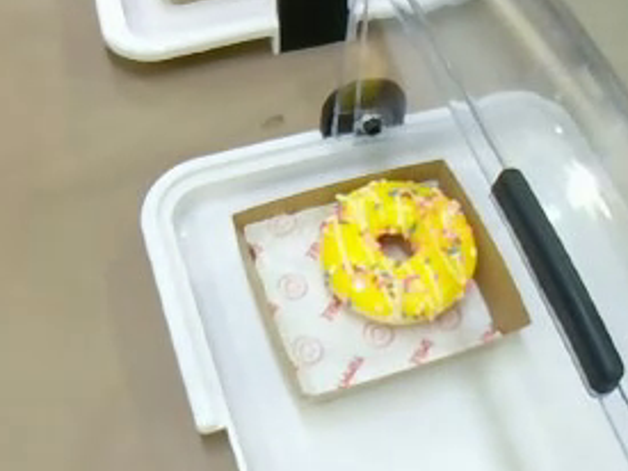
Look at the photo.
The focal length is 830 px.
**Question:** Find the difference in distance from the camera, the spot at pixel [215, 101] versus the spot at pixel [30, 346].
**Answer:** Around 11.0 centimeters deeper.

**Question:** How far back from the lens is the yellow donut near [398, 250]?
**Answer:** The yellow donut near [398, 250] sits about 49.1 centimeters away.

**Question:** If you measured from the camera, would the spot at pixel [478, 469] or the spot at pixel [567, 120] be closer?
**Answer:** The spot at pixel [567, 120] is nearer.

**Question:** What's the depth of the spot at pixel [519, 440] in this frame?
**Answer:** Its depth is about 45.4 centimeters.

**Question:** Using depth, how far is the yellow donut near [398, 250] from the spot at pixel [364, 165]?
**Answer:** roughly 7.7 centimeters

